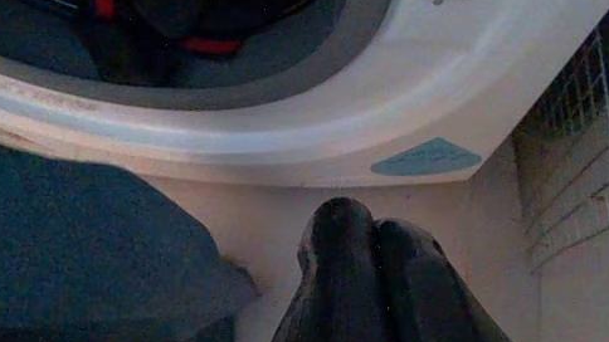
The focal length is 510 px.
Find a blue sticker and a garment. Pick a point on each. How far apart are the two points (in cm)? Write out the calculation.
Blue sticker: at (437, 156), depth ≈ 45.5 cm
Garment: at (40, 269), depth ≈ 25.8 cm
Difference across the image ≈ 26.8 cm
Depth difference = 45.5 - 25.8 = 19.7 cm
Total distance = √(difference across the image² + depth difference²) = √(26.8² + 19.7²) = 33.3 cm
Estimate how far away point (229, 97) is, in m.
0.414
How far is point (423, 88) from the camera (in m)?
0.338
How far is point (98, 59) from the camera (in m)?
0.425
